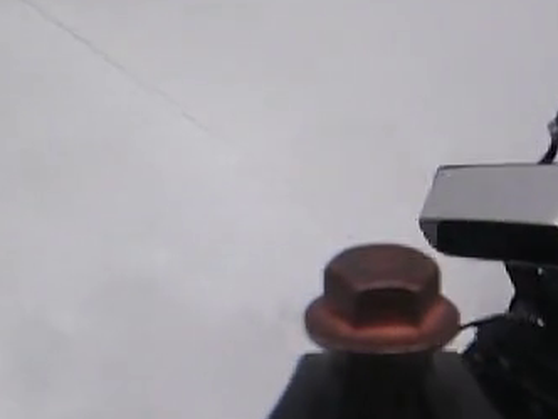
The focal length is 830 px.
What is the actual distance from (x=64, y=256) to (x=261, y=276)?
0.16 m

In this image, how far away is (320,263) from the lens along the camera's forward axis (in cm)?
74.4

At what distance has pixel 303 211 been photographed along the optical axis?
791 mm

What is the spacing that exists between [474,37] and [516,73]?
4.6cm

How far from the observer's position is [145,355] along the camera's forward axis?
0.58 metres

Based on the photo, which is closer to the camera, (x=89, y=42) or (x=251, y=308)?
(x=251, y=308)

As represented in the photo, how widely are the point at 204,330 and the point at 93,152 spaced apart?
19.4 centimetres

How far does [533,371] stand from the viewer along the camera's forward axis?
0.28 m

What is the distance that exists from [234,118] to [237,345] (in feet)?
0.91

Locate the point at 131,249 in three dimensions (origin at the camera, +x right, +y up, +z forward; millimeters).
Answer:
(-111, -31, 653)

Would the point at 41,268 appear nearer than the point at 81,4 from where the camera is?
Yes

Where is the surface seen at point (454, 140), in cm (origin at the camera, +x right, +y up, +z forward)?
(15.5, 6.1, 72.2)

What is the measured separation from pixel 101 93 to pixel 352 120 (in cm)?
23.1

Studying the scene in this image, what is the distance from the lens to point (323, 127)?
0.79 meters

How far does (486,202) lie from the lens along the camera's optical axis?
0.911 ft

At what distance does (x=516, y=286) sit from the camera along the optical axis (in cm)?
30.4

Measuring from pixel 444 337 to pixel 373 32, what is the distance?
0.65 metres

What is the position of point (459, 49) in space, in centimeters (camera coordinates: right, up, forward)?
(15.3, 13.6, 69.1)

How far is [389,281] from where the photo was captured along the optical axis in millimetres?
102

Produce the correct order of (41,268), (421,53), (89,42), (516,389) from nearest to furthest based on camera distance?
(516,389)
(41,268)
(421,53)
(89,42)

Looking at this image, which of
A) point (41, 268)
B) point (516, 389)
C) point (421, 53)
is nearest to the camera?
point (516, 389)

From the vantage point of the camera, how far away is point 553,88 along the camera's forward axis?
2.175 feet

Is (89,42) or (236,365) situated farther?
(89,42)
